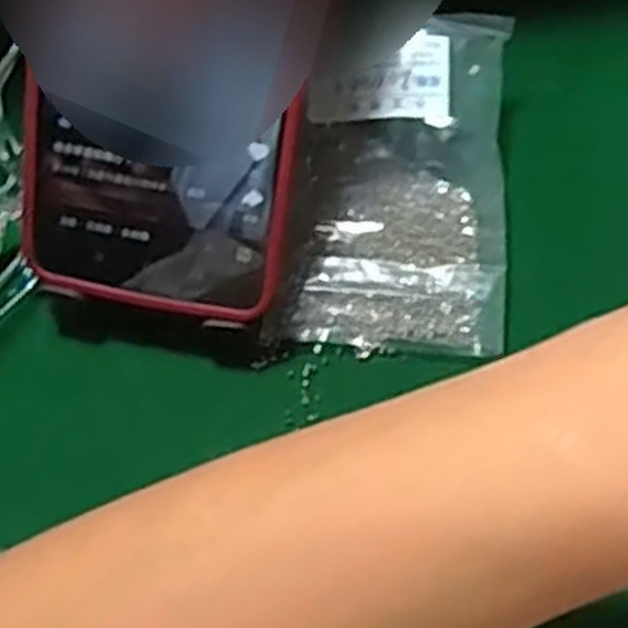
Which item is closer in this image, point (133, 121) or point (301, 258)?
point (133, 121)

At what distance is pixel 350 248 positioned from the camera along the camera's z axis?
320 millimetres

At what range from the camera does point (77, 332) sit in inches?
12.93

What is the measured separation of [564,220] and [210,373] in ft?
0.42

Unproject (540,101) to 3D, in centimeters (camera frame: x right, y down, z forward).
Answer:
(8.2, -7.7, 34.8)

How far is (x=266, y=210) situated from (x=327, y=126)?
0.05 m

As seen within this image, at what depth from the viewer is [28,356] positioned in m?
0.34

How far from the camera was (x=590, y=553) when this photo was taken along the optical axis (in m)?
0.18

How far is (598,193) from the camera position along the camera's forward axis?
0.34m

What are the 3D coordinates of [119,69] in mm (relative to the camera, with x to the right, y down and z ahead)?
(-56, -71, 289)

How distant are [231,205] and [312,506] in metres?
0.12

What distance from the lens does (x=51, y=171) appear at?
302 mm

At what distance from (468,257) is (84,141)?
0.13 m

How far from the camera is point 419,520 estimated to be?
0.612 ft

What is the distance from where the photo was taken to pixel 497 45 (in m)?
0.32

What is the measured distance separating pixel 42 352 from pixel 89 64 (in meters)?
0.10

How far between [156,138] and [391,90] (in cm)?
7.7

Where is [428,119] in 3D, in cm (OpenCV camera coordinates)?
(3.8, -6.3, 31.6)

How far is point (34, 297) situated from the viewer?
1.096 ft
